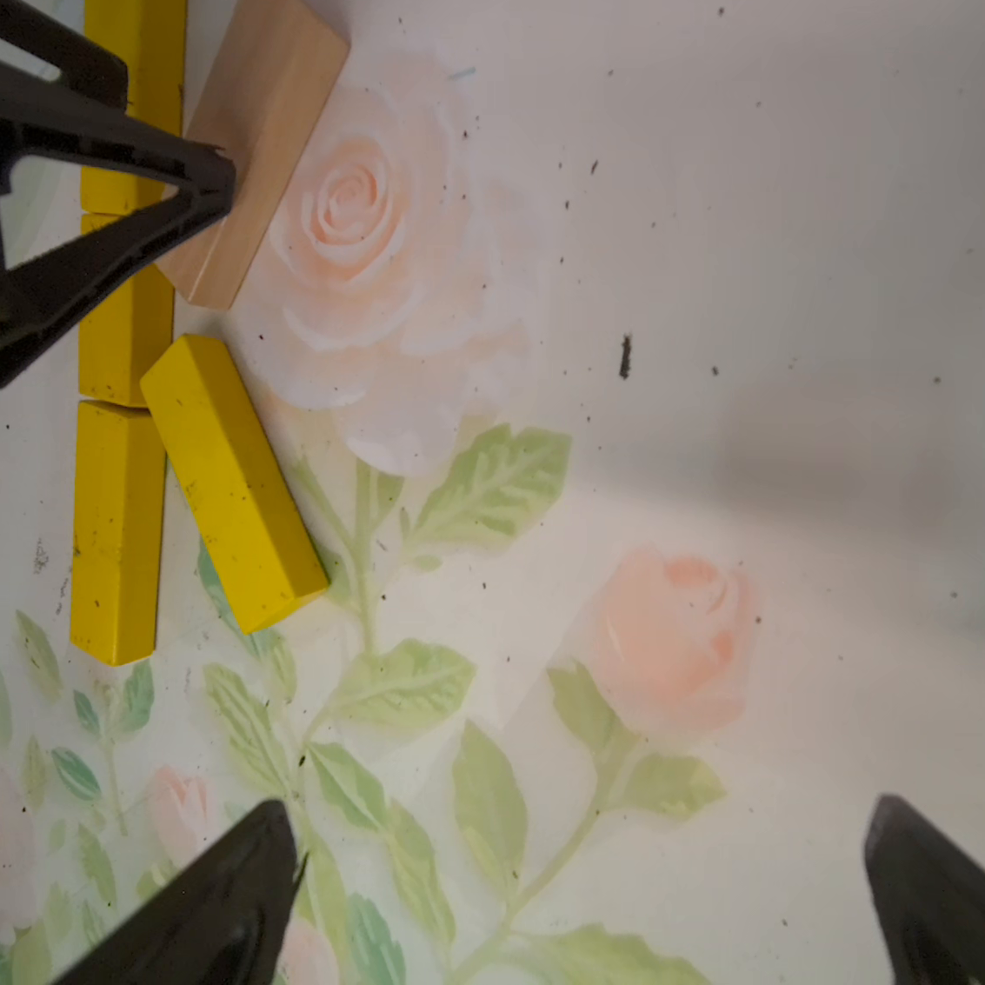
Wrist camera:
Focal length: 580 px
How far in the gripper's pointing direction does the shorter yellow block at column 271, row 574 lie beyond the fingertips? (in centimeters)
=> 9.5 cm
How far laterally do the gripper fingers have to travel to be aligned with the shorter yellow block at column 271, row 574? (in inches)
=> 4.0 in to the left
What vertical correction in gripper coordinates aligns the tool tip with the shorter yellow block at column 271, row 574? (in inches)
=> 0.8 in down
